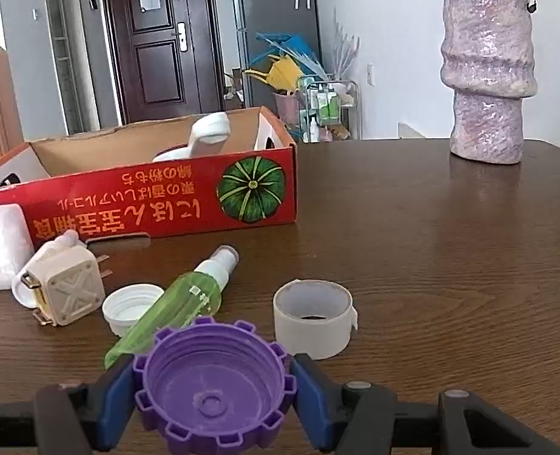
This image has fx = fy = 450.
Estimate how far the surface at (418,419) lies from the surface at (192,265) in the physical scene. A rough figure will do. 270mm
ok so the surface at (497,381) and the surface at (418,419), which one is further away from the camera in this shot the surface at (497,381)
How far away from the viewer does the surface at (79,212) sit? A rough figure will do. 363mm
delta depth the surface at (192,265) vs the surface at (155,443)? A rough figure will do. 156mm
